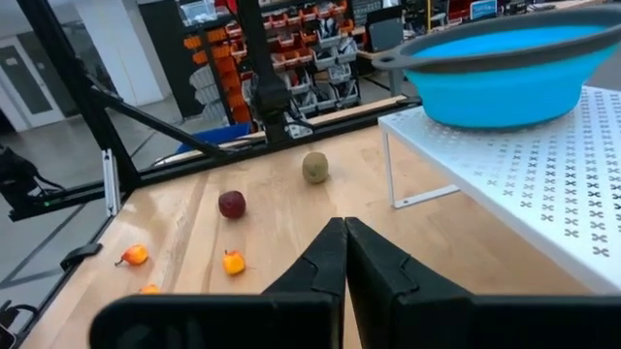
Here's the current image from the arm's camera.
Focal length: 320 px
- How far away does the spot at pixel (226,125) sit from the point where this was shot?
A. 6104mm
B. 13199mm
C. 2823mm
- C. 2823mm
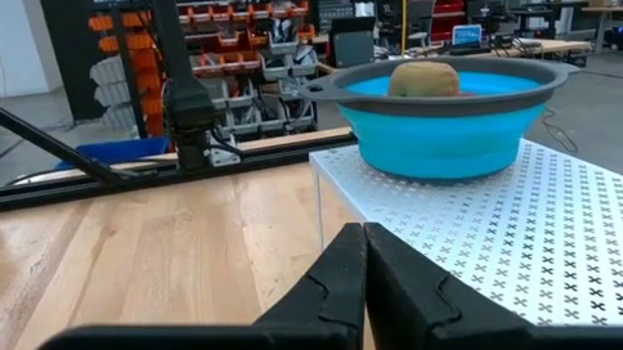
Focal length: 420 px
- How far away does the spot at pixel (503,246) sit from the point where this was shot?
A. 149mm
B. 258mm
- B. 258mm
